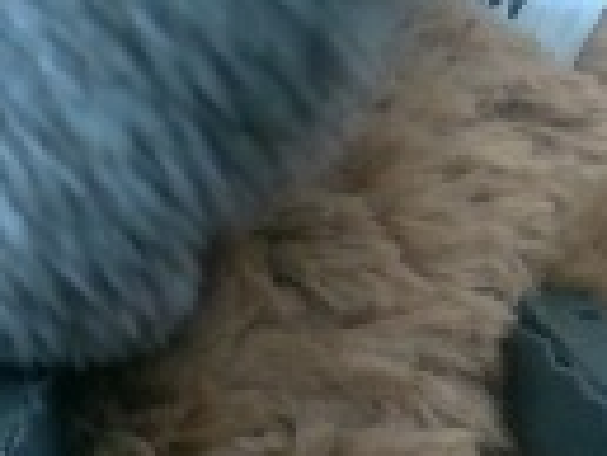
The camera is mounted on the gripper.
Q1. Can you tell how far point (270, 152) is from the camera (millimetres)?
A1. 102

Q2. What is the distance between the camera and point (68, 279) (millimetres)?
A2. 98

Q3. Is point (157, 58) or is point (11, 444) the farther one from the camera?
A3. point (157, 58)

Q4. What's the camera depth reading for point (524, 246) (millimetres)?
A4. 98

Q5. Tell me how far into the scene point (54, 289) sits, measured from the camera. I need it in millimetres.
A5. 92

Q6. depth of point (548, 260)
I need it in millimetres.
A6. 99

